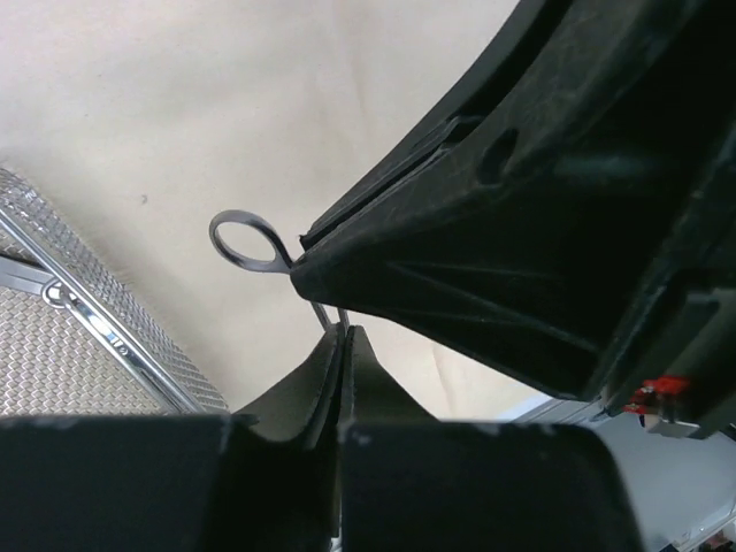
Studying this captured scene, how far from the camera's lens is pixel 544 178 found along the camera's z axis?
2.49 inches

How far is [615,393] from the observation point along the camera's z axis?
0.093 m

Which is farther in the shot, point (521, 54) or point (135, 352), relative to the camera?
point (135, 352)

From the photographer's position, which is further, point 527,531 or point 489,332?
point 489,332

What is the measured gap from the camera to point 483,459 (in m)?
0.031

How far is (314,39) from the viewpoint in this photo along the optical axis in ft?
0.917

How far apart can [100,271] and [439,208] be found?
26.1cm

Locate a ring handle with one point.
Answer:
(247, 243)

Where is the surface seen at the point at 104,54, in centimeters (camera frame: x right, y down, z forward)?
(-14.3, -12.4, 24.4)

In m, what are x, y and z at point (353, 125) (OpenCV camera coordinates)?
(-0.008, -0.106, 0.309)

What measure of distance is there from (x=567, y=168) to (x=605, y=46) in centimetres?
1.6

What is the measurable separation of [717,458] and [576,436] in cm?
93.1

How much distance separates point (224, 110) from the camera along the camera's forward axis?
277 mm

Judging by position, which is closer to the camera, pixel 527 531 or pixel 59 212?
pixel 527 531

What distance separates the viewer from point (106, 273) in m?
0.283

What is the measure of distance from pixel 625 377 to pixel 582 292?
2.3 cm

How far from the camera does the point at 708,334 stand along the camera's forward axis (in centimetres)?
7.3

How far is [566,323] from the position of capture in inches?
3.42
